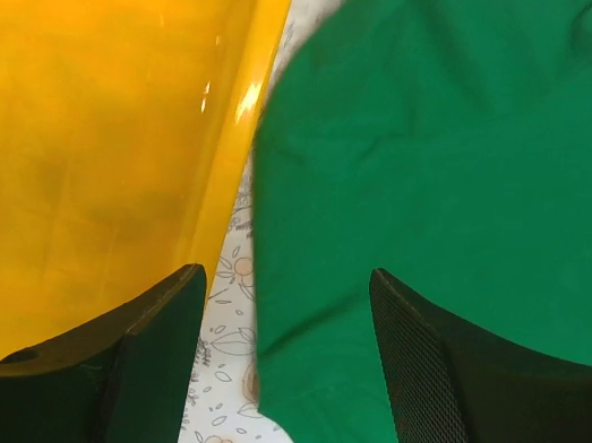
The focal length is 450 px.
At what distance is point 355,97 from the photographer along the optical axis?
22.9cm

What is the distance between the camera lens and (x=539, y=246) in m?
0.266

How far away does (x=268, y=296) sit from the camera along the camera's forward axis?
240 mm

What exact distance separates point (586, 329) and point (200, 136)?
0.878 ft

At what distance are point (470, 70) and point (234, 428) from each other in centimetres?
23.8

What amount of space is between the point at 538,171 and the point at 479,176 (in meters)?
0.037

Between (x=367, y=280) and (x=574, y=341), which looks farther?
(x=574, y=341)

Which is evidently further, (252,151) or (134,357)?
(252,151)

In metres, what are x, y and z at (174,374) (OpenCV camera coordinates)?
(-0.031, 0.039, 0.113)

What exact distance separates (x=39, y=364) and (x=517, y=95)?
0.845ft

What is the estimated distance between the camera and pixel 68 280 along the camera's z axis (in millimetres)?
219

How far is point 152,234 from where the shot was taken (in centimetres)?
22.2

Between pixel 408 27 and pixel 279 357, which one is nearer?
pixel 408 27

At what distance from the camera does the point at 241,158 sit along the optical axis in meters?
0.166

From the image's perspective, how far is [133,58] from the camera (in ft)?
0.673

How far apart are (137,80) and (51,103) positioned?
4.1cm

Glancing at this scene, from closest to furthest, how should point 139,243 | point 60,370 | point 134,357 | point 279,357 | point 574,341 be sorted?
1. point 60,370
2. point 134,357
3. point 139,243
4. point 279,357
5. point 574,341

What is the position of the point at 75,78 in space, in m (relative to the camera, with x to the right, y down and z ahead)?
(-0.102, -0.066, 0.202)

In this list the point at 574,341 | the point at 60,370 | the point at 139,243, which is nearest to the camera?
the point at 60,370

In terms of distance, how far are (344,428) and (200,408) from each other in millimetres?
86

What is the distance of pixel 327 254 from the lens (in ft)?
0.794

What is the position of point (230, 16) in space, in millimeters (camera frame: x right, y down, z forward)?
(-31, -97, 209)

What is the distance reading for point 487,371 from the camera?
6.4 cm
